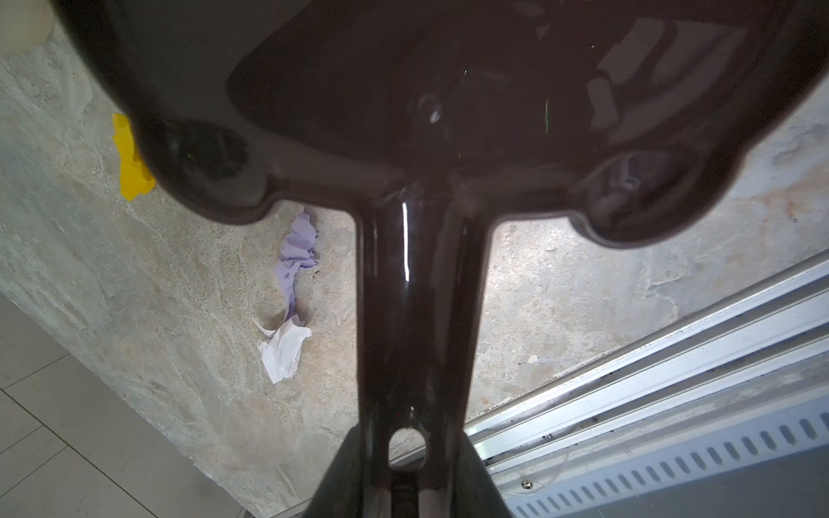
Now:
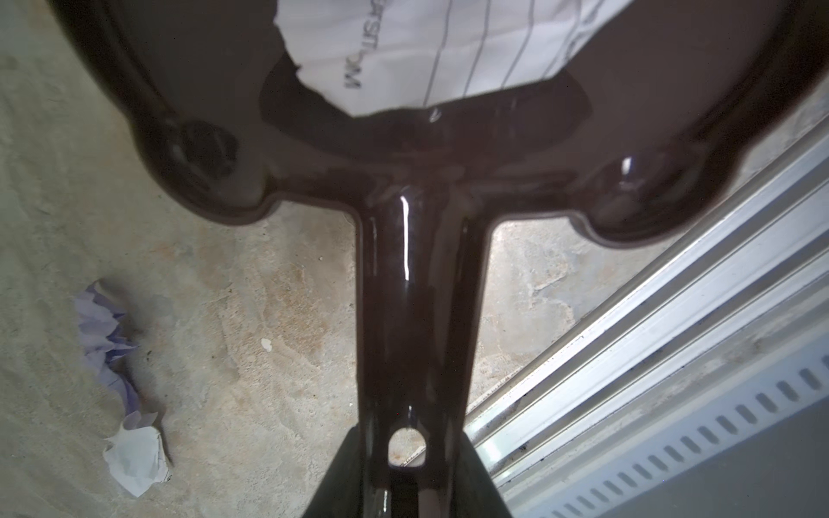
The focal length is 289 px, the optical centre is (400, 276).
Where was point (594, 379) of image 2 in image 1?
[679, 370]
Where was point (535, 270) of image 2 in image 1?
[657, 268]
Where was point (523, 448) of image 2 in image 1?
[595, 419]
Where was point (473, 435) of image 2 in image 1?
[553, 400]
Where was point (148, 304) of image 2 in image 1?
[334, 233]
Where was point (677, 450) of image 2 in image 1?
[736, 448]
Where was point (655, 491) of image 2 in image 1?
[705, 481]
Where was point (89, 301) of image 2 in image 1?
[306, 221]
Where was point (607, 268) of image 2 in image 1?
[718, 279]
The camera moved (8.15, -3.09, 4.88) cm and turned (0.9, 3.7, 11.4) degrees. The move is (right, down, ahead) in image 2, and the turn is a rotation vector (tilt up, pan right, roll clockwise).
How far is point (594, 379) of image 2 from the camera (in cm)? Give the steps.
Same point in image 1: (679, 370)
Lens distortion: small
With the camera's turn undone = (679, 370) rotated by (-0.9, -3.7, -11.4) degrees = (658, 317)
Shift in x = 658 - 594 = 64 px
Pixels from centre = 658 - 400 = 258 px
Depth = (focal length * move right - pixels from centre * move ahead) / shift = (289 * 8.15 - 258 * 4.88) / 64 = (2355.35 - 1259.04) / 64 = 1096.31 / 64 = 17.1 cm
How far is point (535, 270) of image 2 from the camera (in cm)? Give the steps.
Same point in image 1: (657, 268)
Lens distortion: small
With the camera's turn undone = (657, 268) rotated by (-0.9, -3.7, -11.4) degrees = (619, 227)
Shift in x = 619 - 535 = 84 px
Pixels from centre = 619 - 400 = 219 px
Depth = (focal length * move right - pixels from centre * move ahead) / shift = (289 * 8.15 - 219 * 4.88) / 84 = (2355.35 - 1068.72) / 84 = 1286.63 / 84 = 15.3 cm
